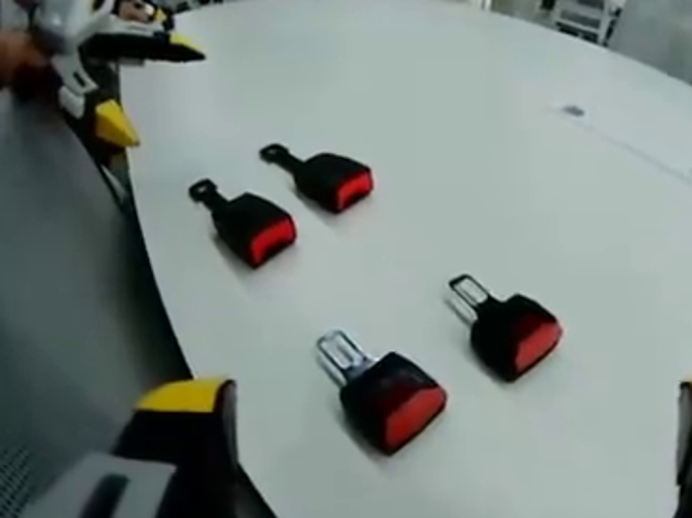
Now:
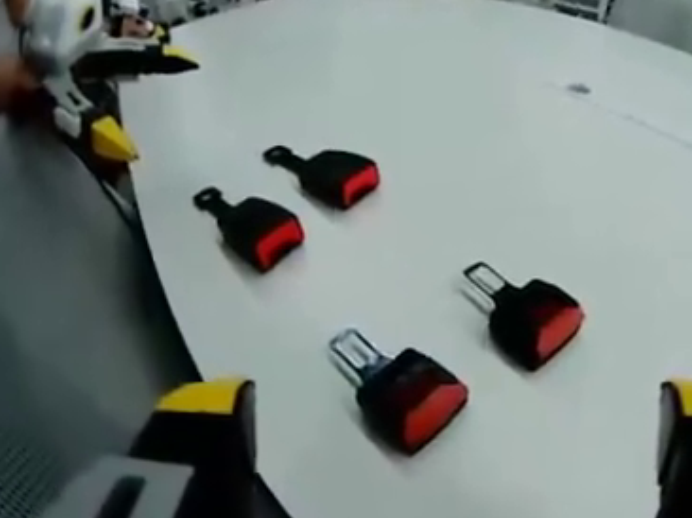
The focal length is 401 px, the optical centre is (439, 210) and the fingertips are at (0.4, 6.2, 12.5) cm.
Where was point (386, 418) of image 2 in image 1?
[368, 419]
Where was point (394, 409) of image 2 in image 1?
[376, 410]
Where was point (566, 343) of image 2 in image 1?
[543, 357]
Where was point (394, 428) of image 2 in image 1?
[375, 428]
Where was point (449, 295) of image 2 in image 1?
[434, 304]
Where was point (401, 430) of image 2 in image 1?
[382, 431]
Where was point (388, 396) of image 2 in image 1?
[371, 397]
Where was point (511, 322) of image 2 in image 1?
[492, 334]
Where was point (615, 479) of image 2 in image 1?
[587, 490]
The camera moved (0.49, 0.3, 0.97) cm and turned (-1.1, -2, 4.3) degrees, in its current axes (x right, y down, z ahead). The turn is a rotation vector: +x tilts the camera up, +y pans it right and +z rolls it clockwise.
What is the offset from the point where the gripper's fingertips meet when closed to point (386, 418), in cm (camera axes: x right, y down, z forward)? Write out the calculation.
In image 1: (368, 419)
Lens distortion: significant, but it mostly cancels in the depth
With the camera's turn undone = (368, 419) rotated by (1.1, 2, -4.3) degrees = (398, 412)
Shift in x = 398 - 386 = 12 px
Pixels from centre = 398 - 439 = -41 px
Depth = (focal length * move right - pixels from centre * move ahead) / shift = (401 * 0.49 - (-41) * 0.97) / 12 = (196.49 - (-39.77)) / 12 = 236.26 / 12 = 19.7 cm
Right of the camera: about -2.9 cm
Down from the camera: about 11.4 cm
Offset = (right, down, depth) - fingertips = (-2.9, 11.4, 19.7) - (0.4, 6.2, 12.5) = (-3.3, 5.2, 7.2) cm
If I closed now, would that point be between the fingertips? no
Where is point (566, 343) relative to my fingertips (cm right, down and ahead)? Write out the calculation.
In image 1: (543, 357)
Lens distortion: too large to triangulate
Estimated depth: about 24.1 cm
Right of the camera: about 8.3 cm
Down from the camera: about 8.6 cm
Offset = (right, down, depth) - fingertips = (8.3, 8.6, 24.1) - (0.4, 6.2, 12.5) = (7.9, 2.4, 11.6) cm
If I closed now, would that point be between the fingertips? no
